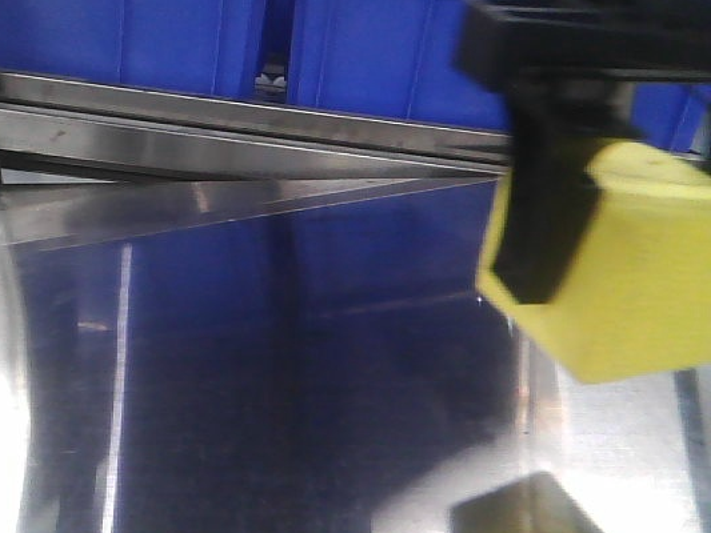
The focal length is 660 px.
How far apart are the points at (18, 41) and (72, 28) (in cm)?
6.3
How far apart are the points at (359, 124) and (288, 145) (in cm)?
7.8
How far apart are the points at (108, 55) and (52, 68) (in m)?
0.06
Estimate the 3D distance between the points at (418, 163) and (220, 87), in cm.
22.6
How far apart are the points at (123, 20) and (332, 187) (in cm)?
27.9
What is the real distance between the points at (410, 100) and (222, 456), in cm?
52.7
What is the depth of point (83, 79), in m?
0.70
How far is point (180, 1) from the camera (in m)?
0.67
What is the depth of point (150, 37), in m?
0.69
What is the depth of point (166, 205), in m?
0.67
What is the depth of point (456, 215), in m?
0.75
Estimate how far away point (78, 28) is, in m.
0.69
